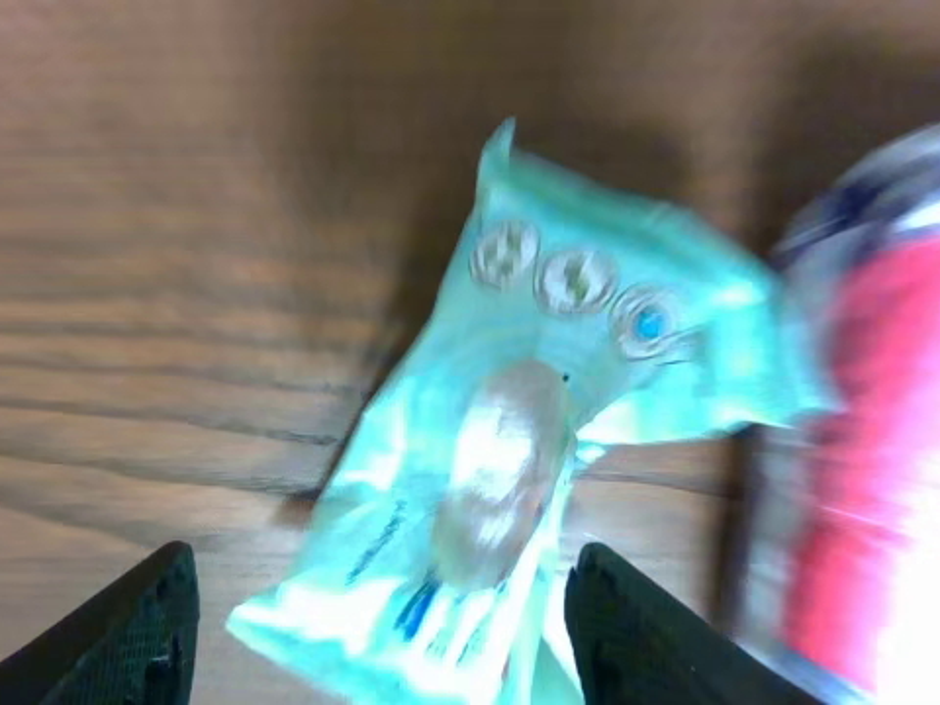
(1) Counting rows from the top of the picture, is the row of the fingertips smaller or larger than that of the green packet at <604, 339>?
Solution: larger
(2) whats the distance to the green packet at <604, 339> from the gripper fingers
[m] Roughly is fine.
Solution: 0.06
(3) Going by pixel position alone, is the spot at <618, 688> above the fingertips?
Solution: no
